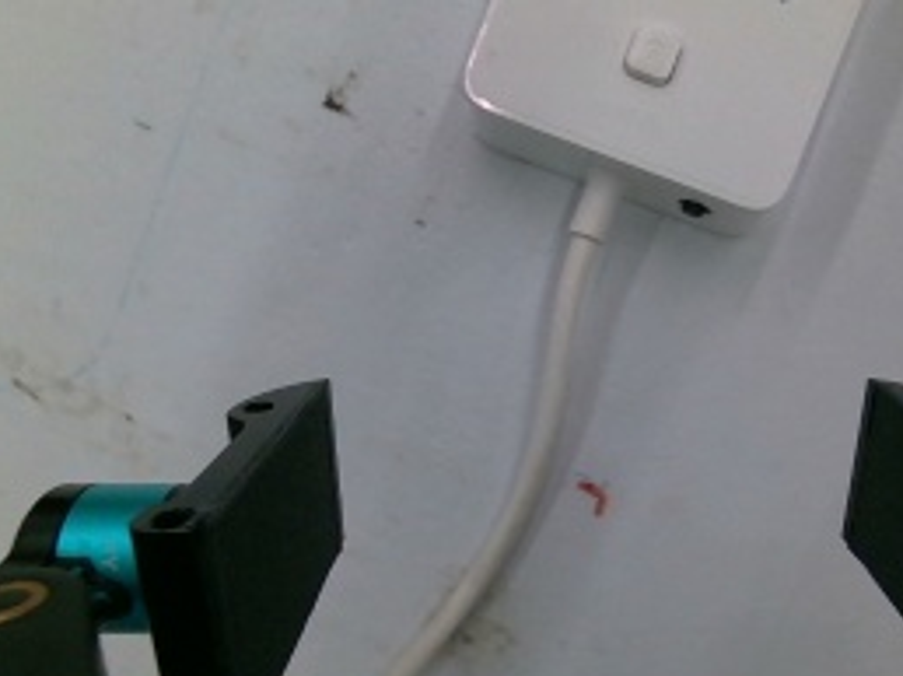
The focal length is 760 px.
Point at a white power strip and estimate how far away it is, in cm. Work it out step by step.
Location: (666, 92)
Edges: (484, 117), (817, 117)
Apparent size = 817 - 484 = 333 px
True size ≈ 8.2 cm
Depth = focal length * true size / apparent size = 760 * 8.2 / 333 = 18.7 cm
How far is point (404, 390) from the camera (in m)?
0.22
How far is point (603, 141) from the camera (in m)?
0.19
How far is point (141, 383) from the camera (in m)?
0.23
